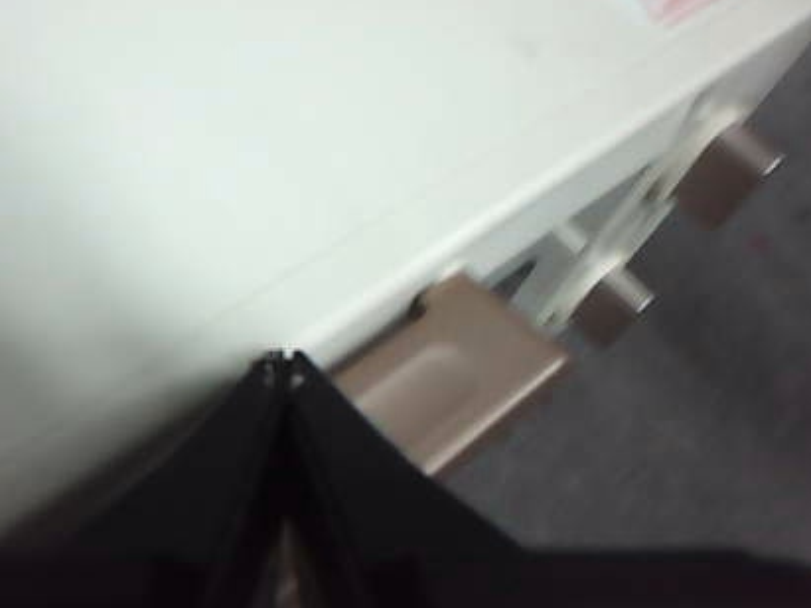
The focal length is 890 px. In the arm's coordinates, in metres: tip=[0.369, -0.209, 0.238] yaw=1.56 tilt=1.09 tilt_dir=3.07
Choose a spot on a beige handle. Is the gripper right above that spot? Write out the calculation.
Beige handle: pixel (456, 387)
Going straight down, the gripper lands at: (276, 469)
Error right in the picture ≈ 0.033 m
Error up in the picture ≈ 0.021 m
Picture right, in the arm's axes = (cos(yaw), sin(yaw)) = (cos(1.56), sin(1.56)) = (0.011, 1.000)
Picture up, in the arm's axes = (-sin(yaw), cos(yaw)) = (-1.000, 0.011)
Move = error right × picture right + error up × picture up = 0.033 × (0.011, 1.000) + 0.021 × (-1.000, 0.011) = (-0.021, 0.033) m
Target = tip + move = (0.369, -0.209) + (-0.021, 0.033) = (0.348, -0.176) m
Distance to move = √((-0.021)² + 0.033²) = 0.039 m
Lined up (within 0.02 m)? 0.039 ≥ 0.02, so no
